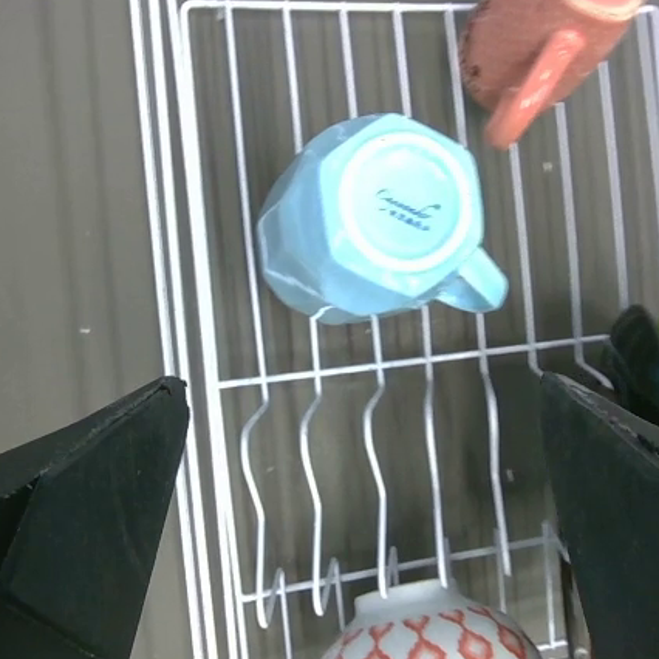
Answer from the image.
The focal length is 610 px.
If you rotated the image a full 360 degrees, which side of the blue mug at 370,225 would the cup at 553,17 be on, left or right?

right

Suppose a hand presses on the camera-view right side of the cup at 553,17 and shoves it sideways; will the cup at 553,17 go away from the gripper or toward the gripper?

toward the gripper

